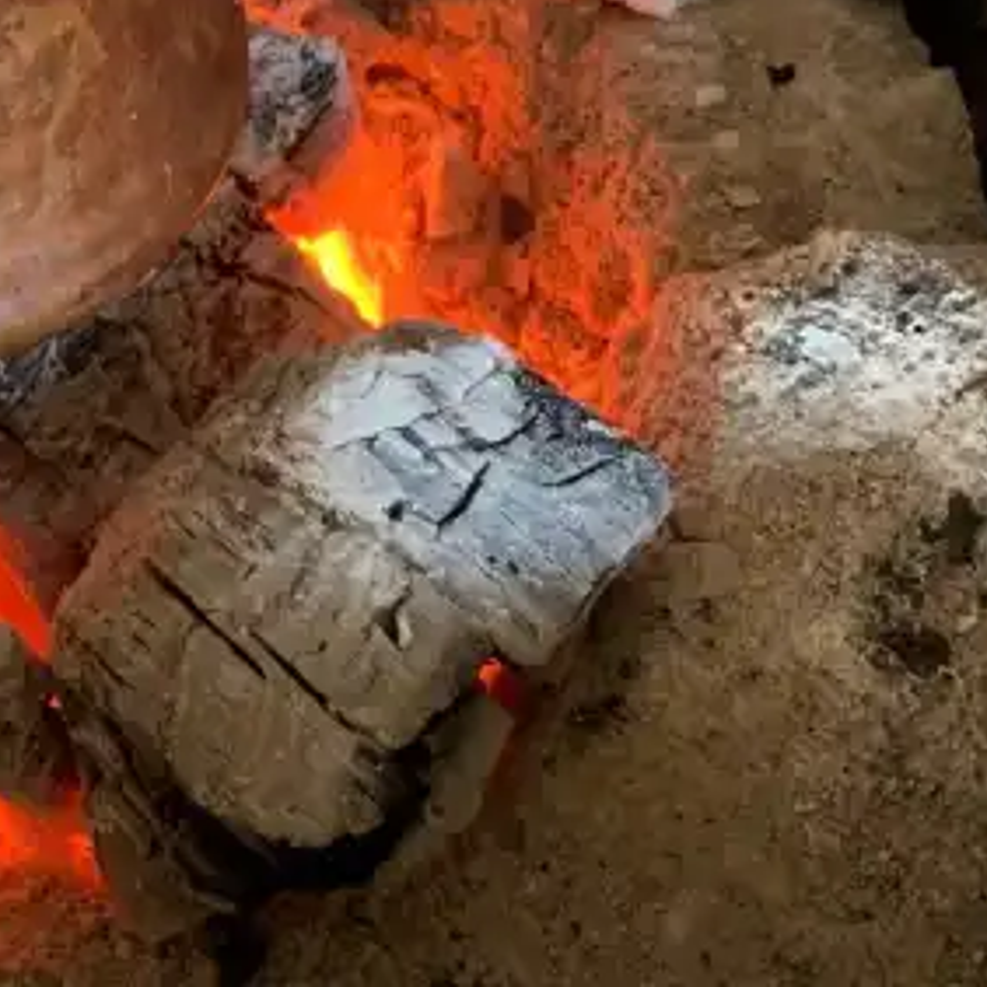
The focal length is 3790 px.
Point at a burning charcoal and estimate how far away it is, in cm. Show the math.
Pixel: (330, 614)
Opposite edges: (99, 859), (547, 390)
Span in the image = sqrt((547 - 99)**2 + (859 - 390)**2) = 649 px
Real span ~ 6.3 cm
Depth = focal length * real span / span in the image = 3790 * 6.3 / 649 = 36.8 cm
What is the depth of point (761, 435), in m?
0.374
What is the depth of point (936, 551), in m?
0.362
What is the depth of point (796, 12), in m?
0.414
